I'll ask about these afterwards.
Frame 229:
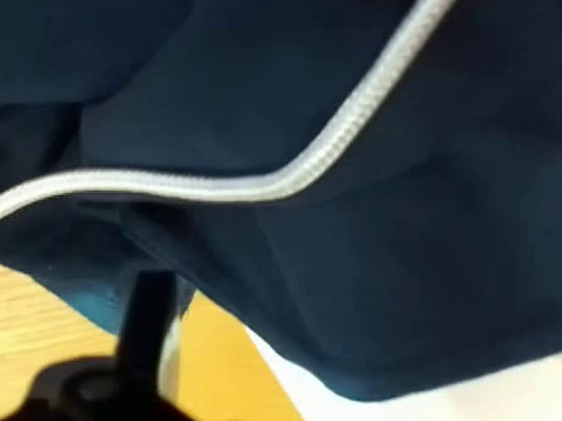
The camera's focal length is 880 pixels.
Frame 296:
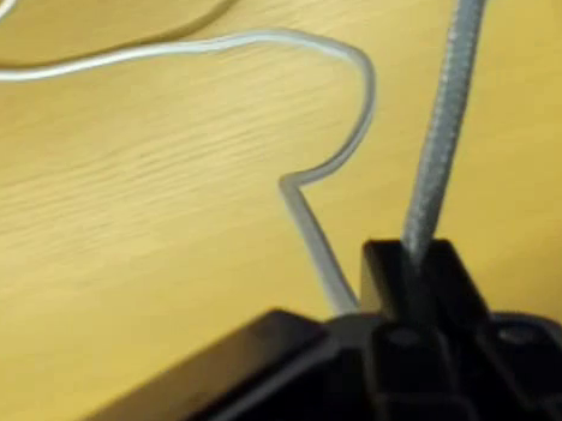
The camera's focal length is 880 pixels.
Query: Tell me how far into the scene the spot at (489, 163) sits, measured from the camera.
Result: approx. 0.56 m
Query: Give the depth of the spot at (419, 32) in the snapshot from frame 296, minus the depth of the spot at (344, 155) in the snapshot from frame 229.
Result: 0.33 m
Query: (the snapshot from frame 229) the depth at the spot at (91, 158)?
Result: approx. 0.22 m
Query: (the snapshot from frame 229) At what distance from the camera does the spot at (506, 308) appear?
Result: approx. 0.22 m
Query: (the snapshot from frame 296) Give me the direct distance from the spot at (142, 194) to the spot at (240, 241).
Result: approx. 0.07 m
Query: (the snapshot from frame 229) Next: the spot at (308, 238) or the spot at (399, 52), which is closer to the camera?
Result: the spot at (399, 52)
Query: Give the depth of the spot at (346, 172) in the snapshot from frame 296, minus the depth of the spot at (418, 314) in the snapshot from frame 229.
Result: 0.34 m
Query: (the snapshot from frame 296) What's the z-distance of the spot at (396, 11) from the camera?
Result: approx. 0.50 m
